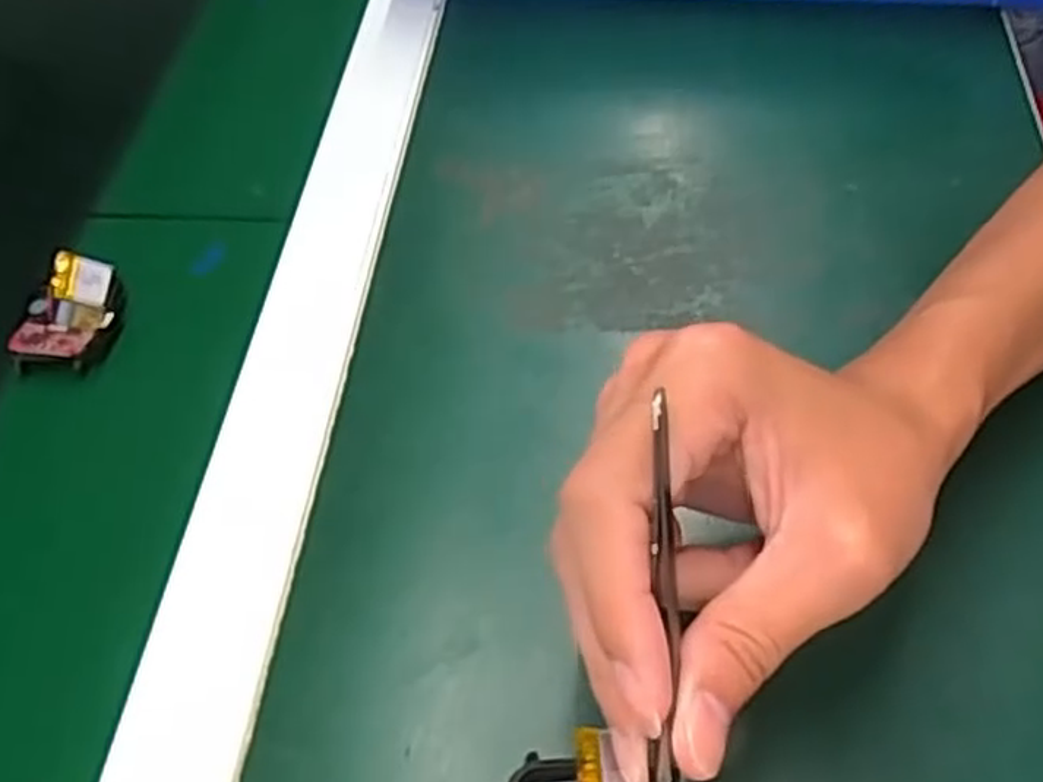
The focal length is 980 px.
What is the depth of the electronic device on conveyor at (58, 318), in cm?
39.0
